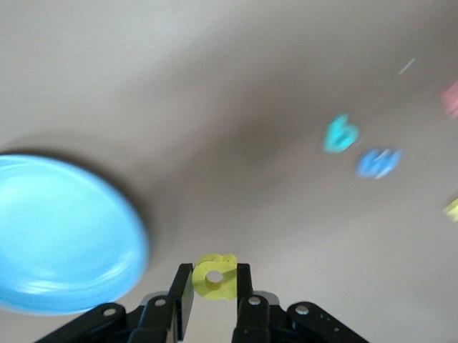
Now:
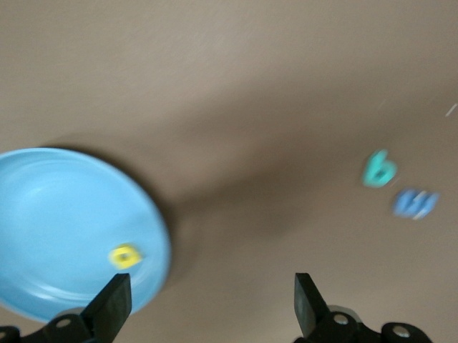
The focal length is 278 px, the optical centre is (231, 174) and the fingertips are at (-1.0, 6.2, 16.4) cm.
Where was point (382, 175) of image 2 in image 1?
[342, 140]
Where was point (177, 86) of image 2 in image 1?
[122, 74]
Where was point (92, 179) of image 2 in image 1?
[53, 179]
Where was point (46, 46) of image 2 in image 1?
out of view
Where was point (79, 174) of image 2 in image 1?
[39, 176]
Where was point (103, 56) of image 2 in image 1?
[38, 50]
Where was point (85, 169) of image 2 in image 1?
[43, 171]
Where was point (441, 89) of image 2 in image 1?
[394, 46]
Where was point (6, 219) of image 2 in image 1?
out of view
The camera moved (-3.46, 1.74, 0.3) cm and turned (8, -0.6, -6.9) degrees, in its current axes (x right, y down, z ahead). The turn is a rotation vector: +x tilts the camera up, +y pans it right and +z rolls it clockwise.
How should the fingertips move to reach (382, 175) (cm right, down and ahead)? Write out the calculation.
Same point in image 1: (342, 140)
Lens distortion: small
With the camera's turn undone = (342, 140) rotated by (-8, 0.6, 6.9) degrees = (346, 193)
Parallax in x = 346 - 382 = -36 px
Pixels from centre = 346 - 231 = 115 px
Depth = (focal length * move right - pixels from centre * move ahead) / parallax = (278 * (-3.46) - 115 * 0.3) / (-36) = (-961.88 - 34.5) / (-36) = -996.38 / (-36) = 27.7 cm
Right of the camera: about 15.2 cm
Down from the camera: about 0.1 cm
Offset = (right, down, depth) - fingertips = (15.2, 0.1, 27.7) - (-1.0, 6.2, 16.4) = (16.2, -6.1, 11.3) cm
Between the fingers? no
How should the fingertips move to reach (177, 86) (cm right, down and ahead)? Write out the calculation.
Same point in image 1: (122, 74)
Lens distortion: small
With the camera's turn undone = (122, 74) rotated by (-8, 0.6, 6.9) degrees = (140, 105)
Parallax in x = 140 - 177 = -37 px
Pixels from centre = 140 - 231 = -91 px
Depth = (focal length * move right - pixels from centre * move ahead) / parallax = (278 * (-3.46) - (-91) * 0.3) / (-37) = (-961.88 - (-27.3)) / (-37) = -934.58 / (-37) = 25.3 cm
Right of the camera = (x - centre x) * depth / focal length = (177 - 231) * 25.3 / 278 = -4.9 cm
Down from the camera = (y - centre y) * depth / focal length = (86 - 174) * 25.3 / 278 = -8.0 cm
Offset = (right, down, depth) - fingertips = (-4.9, -8.0, 25.3) - (-1.0, 6.2, 16.4) = (-3.9, -14.2, 8.9) cm
Between the fingers? no
